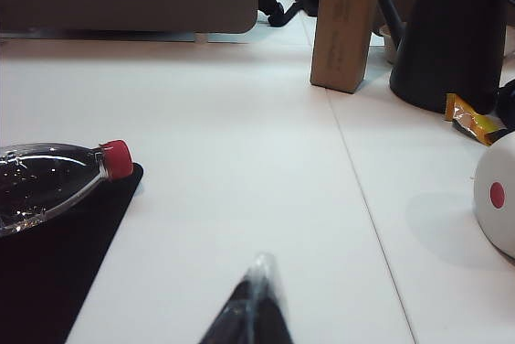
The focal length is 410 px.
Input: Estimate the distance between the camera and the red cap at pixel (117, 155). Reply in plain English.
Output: Its depth is about 345 mm.
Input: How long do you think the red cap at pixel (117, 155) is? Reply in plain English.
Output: Looks like 32 mm.
